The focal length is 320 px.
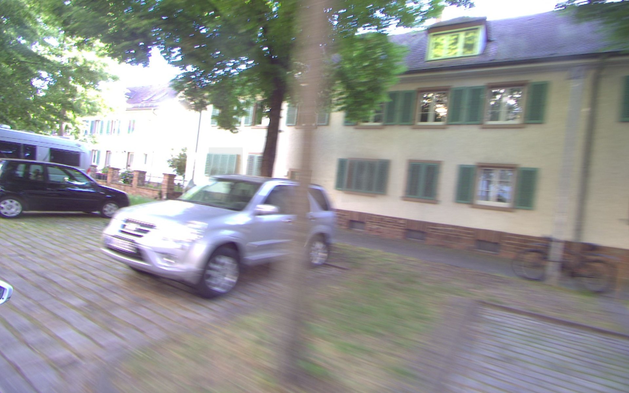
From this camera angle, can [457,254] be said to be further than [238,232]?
Yes

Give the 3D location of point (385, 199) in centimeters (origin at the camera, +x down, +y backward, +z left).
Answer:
(-22, -1334, -286)

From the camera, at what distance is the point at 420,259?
869 cm

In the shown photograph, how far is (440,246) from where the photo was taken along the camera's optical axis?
12075mm

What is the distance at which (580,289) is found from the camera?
6975 millimetres

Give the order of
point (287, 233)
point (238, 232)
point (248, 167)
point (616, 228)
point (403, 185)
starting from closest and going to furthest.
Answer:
point (238, 232) < point (287, 233) < point (616, 228) < point (403, 185) < point (248, 167)

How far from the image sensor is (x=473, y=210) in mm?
11641

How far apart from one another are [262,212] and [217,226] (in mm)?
854

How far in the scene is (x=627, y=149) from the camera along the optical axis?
9.64 m

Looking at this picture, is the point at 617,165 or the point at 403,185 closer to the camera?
the point at 617,165

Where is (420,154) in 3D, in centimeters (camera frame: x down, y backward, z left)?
(-193, -1265, -411)

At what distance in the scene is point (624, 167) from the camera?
9.63m

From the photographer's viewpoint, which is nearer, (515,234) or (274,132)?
(274,132)

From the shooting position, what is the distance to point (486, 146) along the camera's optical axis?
11.5 metres

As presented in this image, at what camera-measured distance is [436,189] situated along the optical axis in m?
12.3

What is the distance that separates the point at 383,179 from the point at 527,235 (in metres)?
5.33

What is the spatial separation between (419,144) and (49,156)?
1435 centimetres

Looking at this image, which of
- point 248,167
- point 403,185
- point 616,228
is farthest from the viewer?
point 248,167

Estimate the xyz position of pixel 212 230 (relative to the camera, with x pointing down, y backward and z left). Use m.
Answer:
(0.31, -4.03, 1.30)

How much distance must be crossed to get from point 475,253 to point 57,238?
11841 millimetres

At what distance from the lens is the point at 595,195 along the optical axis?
9924mm

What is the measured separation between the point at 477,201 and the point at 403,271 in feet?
21.6

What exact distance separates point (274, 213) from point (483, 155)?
31.6ft
